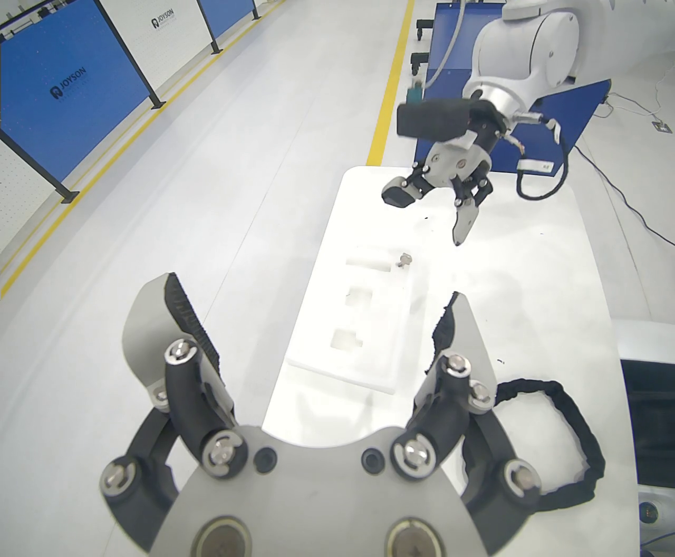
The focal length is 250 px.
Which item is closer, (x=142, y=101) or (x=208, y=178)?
(x=208, y=178)

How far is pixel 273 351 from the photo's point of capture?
1.142 metres

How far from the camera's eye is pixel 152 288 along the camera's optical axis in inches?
3.72

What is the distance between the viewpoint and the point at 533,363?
423 mm

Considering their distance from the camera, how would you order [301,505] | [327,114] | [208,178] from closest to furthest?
[301,505], [208,178], [327,114]

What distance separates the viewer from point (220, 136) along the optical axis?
2.130 metres

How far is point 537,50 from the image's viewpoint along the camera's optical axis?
23.8 cm

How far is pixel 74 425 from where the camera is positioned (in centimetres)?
108.3

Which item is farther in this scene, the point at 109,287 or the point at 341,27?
the point at 341,27

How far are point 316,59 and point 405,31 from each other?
1105 millimetres

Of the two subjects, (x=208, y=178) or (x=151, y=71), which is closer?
(x=208, y=178)

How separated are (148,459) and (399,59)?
3.309 metres

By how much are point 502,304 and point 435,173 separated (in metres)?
0.323

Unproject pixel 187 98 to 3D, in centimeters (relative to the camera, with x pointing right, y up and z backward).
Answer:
(-150.7, 205.2, -268.6)

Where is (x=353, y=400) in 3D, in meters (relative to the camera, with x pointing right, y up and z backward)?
(0.054, -0.205, -0.439)

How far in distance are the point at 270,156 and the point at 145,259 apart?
112.7cm

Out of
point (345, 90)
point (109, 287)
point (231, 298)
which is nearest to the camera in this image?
point (231, 298)

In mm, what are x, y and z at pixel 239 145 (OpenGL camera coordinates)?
(-679, 1110, -2011)

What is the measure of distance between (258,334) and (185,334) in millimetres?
1159

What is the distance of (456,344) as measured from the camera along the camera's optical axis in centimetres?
9.2

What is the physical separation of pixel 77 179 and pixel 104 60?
3.715ft

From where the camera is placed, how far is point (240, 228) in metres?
1.552

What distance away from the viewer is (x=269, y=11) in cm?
403.9
